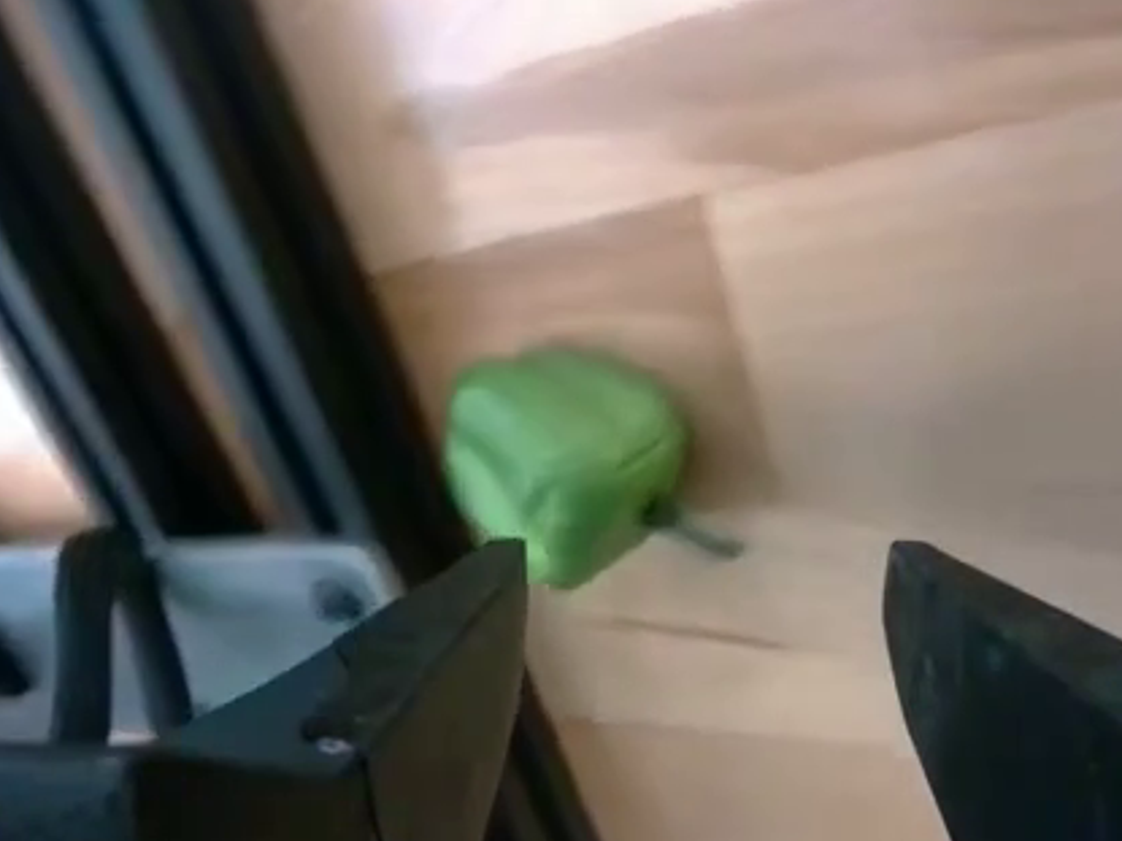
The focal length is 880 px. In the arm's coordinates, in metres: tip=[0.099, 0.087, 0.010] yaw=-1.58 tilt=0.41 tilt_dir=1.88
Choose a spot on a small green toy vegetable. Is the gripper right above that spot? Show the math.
Small green toy vegetable: at (569, 463)
Where the gripper would land: (755, 448)
Gap right in the picture ~ -0.023 m
Gap up in the picture ~ 0.003 m
Picture right, in the arm's axes = (cos(yaw), sin(yaw)) = (cos(-1.58), sin(-1.58)) = (-0.009, -1.000)
Picture up, in the arm's axes = (-sin(yaw), cos(yaw)) = (1.000, -0.009)
Move = gap right * picture right + gap up * picture up = -0.023 * (-0.009, -1.000) + 0.003 * (1.000, -0.009) = (0.003, 0.023) m
Target = tip + move = (0.099, 0.087) + (0.003, 0.023) = (0.102, 0.110) m
Distance to move = sqrt(0.003**2 + 0.023**2) = 0.023 m
Lined up (within 0.02 m)? 0.023 >= 0.02, so no
